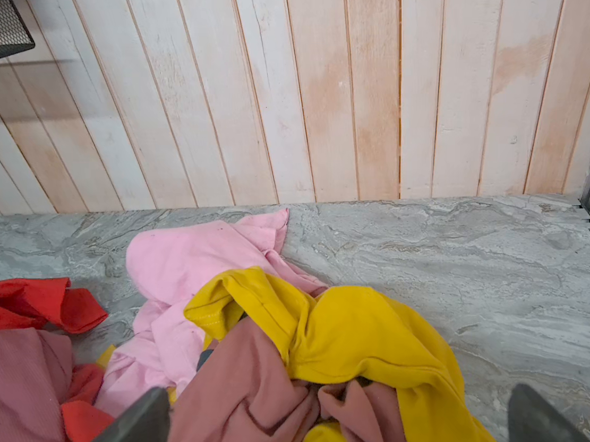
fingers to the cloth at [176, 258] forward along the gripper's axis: 25.3 cm
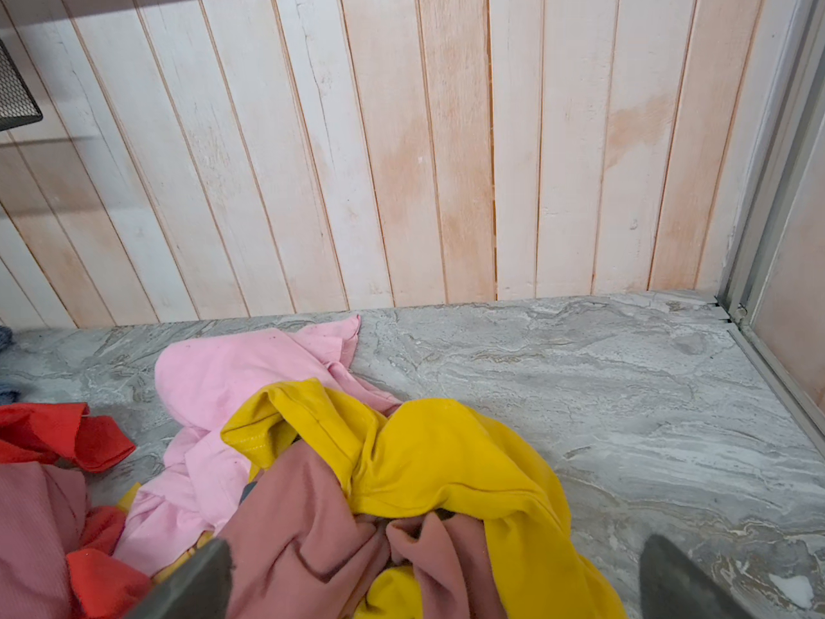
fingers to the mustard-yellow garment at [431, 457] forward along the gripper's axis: 14.3 cm
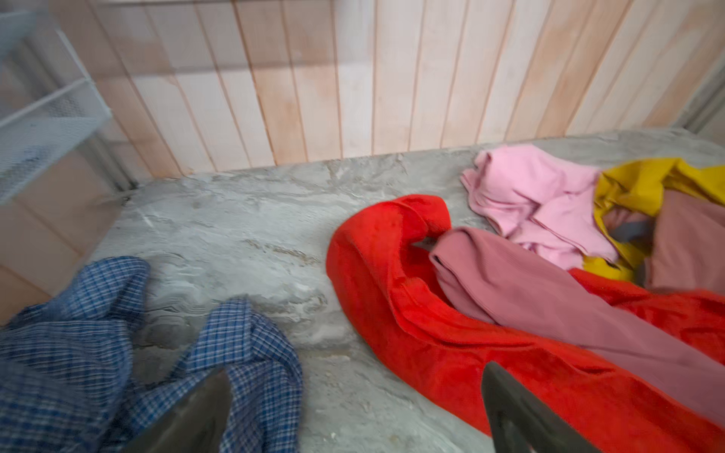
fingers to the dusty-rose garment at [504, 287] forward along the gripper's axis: 11.5 cm
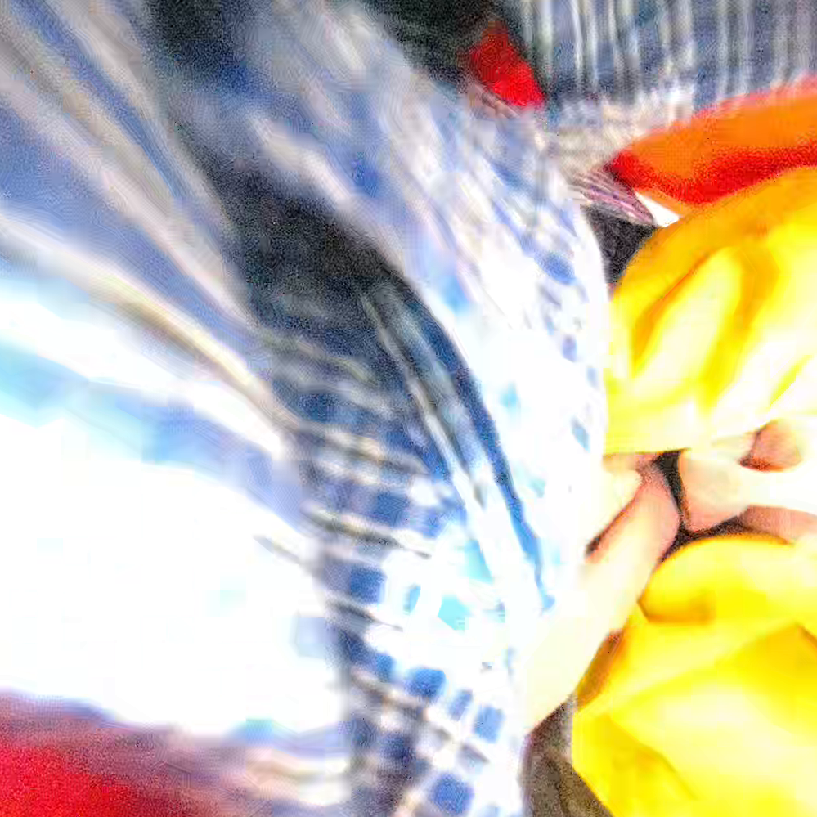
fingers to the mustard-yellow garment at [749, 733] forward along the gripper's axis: 3.0 cm
